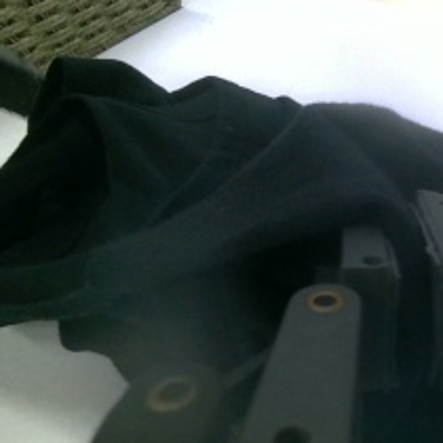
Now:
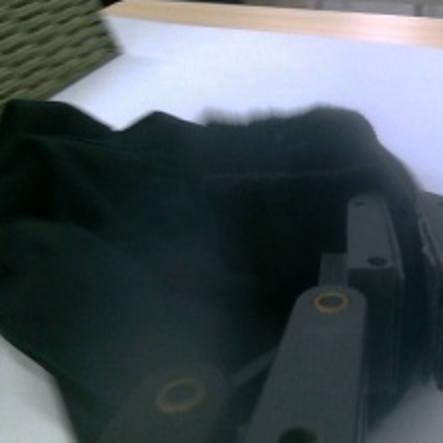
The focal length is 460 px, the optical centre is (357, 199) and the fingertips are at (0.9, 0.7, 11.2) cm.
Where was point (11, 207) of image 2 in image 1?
[56, 173]
